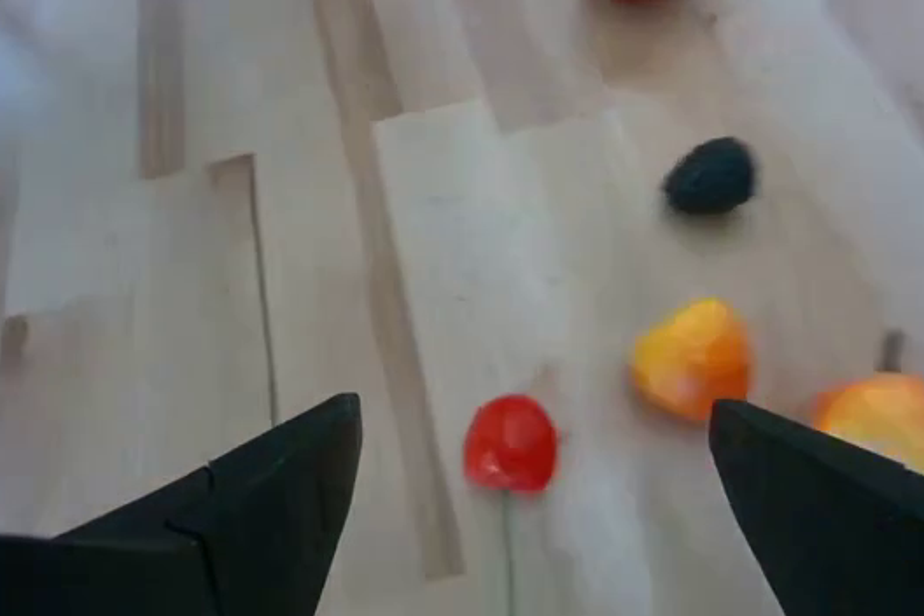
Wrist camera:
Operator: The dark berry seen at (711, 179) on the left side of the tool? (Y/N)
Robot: N.
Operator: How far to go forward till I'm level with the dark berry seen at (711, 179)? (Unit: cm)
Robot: About 7.4 cm, forward only.
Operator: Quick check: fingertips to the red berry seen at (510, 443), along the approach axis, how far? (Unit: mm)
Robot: Approx. 23 mm.
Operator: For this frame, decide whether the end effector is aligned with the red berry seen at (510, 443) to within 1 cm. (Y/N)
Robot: N.
